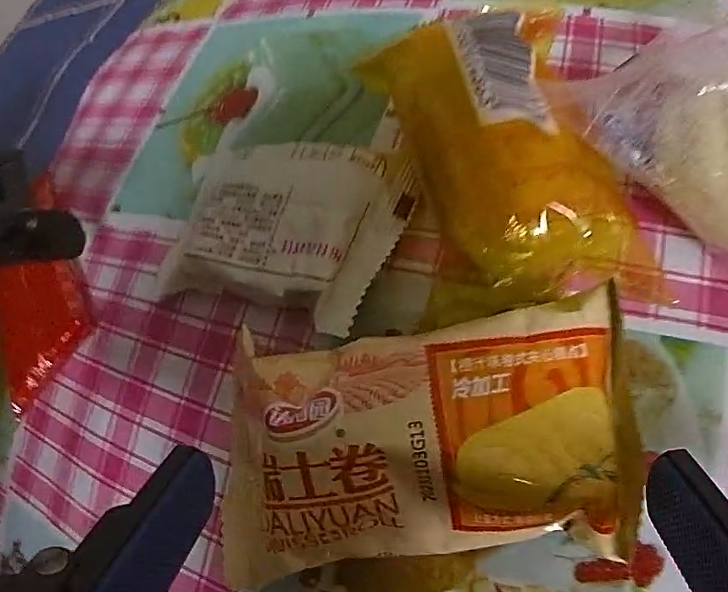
farther from viewpoint pixel (116, 288) vs pixel (352, 491) = pixel (116, 288)
true distance pixel (333, 483) to pixel (153, 293) (inches) = 4
pixel (153, 293) behind pixel (333, 483) (depth) (inches) = 3
larger camera distance pixel (585, 577) or pixel (179, 34) = pixel (179, 34)
distance from camera to pixel (71, 9) (inches) = 13
